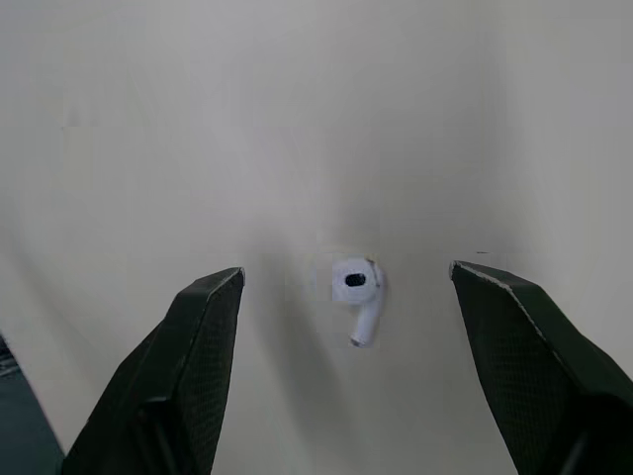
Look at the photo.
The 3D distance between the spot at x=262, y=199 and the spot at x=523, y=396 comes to 0.09 m.
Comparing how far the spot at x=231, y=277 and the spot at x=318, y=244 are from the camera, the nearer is the spot at x=231, y=277.
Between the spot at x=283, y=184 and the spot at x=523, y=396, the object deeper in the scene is the spot at x=283, y=184.
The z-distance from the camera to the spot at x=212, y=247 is 0.13 m.
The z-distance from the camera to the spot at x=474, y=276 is 0.09 m.
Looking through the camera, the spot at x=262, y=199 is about 0.13 m away.
